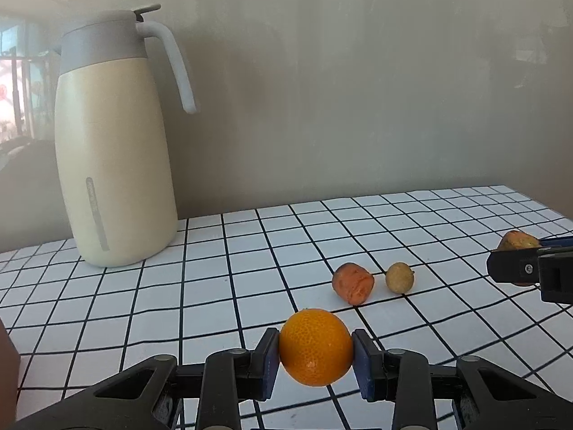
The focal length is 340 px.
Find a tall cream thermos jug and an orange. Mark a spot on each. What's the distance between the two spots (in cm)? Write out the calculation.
Tall cream thermos jug: at (112, 156), depth ≈ 27.6 cm
Orange: at (315, 342), depth ≈ 13.5 cm
Offset across the image ≈ 23.8 cm
Depth offset = 27.6 - 13.5 = 14.1 cm
Distance = sqrt(offset across the image^2 + depth offset^2) = sqrt(23.8^2 + 14.1^2) = 27.7 cm
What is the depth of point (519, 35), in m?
0.47
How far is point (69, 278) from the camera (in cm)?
30.5
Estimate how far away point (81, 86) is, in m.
0.24
